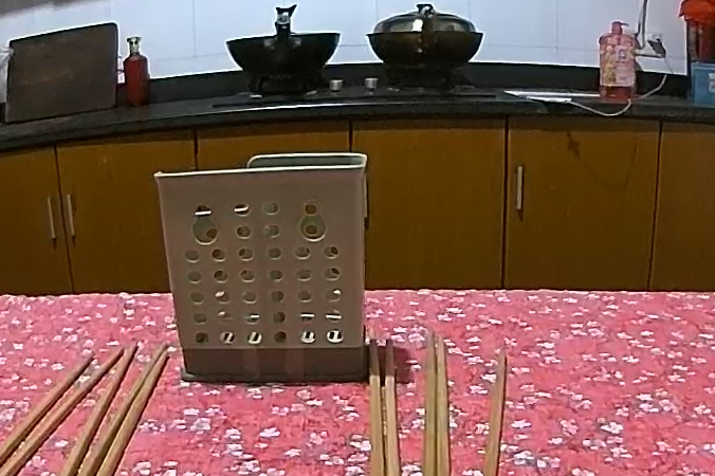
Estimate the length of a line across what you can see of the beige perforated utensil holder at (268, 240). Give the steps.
Physical size: about 12.9 cm
Opposite edges: (168, 270), (363, 266)
Apparent size = sqrt((363 - 168)^2 + (270 - 266)^2) = 195 px
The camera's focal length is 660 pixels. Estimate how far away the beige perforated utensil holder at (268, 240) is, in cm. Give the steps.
Distance = focal length * physical size / apparent size = 660 * 12.9 / 195 = 43.7 cm
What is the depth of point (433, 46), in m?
1.643
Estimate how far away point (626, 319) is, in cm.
54.8
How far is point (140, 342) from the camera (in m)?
0.494
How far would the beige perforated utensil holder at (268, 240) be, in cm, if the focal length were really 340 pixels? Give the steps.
Distance = focal length * physical size / apparent size = 340 * 12.9 / 195 = 22.5 cm
